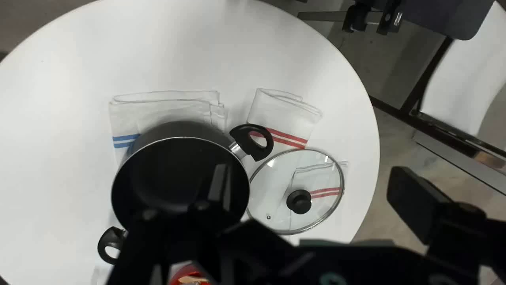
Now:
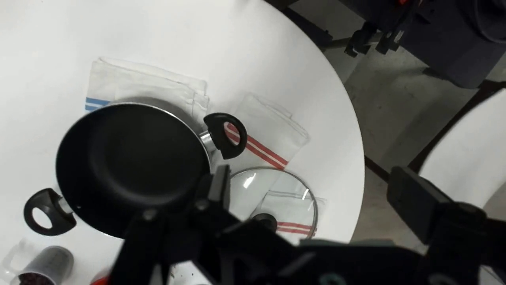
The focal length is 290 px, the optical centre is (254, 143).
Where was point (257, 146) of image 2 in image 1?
[277, 134]
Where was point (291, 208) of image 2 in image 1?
[319, 178]
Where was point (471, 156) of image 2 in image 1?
[469, 72]
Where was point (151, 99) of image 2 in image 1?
[173, 124]
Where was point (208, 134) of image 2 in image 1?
[236, 145]
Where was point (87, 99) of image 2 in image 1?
[114, 138]
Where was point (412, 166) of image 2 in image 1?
[413, 95]
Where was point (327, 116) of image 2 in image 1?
[335, 89]
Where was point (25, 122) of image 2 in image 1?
[65, 173]
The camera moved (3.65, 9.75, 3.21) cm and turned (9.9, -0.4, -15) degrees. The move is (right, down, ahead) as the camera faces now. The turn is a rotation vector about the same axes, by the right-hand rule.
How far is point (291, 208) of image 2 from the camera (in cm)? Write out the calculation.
Same point in image 1: (319, 178)
Lens distortion: small
With the camera's turn undone = (319, 178) rotated by (-9.9, 0.4, 15) degrees = (305, 247)
Shift in y = 247 - 208 = 39 px
Pixels from centre = 247 - 143 = 104 px
Depth = (focal length * move down - pixels from centre * move ahead) / shift = (290 * 9.75 - 104 * 3.21) / 39 = (2827.5 - 333.84) / 39 = 2493.66 / 39 = 63.9 cm
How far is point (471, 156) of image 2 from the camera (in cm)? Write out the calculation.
Same point in image 1: (469, 72)
Lens distortion: small
With the camera's turn undone = (469, 72) rotated by (-9.9, 0.4, 15) degrees = (474, 180)
Shift in y = 180 - 156 = 24 px
Pixels from centre = 180 - 143 = 37 px
Depth = (focal length * move down - pixels from centre * move ahead) / shift = (290 * 9.75 - 37 * 3.21) / 24 = (2827.5 - 118.77) / 24 = 2708.73 / 24 = 112.9 cm
